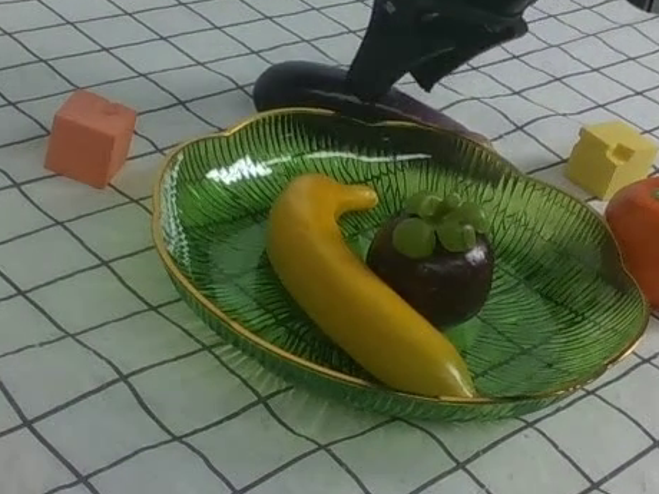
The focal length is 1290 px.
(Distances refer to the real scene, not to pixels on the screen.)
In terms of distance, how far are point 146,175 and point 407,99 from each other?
175mm

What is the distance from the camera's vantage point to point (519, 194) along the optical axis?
2.339 feet

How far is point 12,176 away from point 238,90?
204mm

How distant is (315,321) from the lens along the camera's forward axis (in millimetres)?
606

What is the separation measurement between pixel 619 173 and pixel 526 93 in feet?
0.54

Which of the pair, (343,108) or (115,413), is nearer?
(115,413)

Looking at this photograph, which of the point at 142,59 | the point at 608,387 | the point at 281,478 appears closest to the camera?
the point at 281,478

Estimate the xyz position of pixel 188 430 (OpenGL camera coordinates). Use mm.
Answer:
(-62, -80, -563)

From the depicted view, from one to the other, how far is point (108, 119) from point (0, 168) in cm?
7.3

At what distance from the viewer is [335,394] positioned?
0.57 meters

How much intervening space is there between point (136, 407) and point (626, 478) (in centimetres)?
22.7

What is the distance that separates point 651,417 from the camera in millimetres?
648

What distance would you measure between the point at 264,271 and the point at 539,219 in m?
0.16

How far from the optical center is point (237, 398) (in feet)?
1.93

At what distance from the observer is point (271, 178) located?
706 mm

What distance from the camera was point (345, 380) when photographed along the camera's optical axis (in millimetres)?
551

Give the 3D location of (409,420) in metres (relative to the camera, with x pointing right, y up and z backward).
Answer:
(0.037, -0.080, -0.601)

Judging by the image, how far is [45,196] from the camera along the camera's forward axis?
698mm

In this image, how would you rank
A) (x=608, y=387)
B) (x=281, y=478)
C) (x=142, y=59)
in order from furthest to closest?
(x=142, y=59), (x=608, y=387), (x=281, y=478)

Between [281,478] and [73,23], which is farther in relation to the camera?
[73,23]

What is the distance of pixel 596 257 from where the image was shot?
679mm

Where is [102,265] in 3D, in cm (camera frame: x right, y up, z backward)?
(-11.6, -1.0, -65.4)
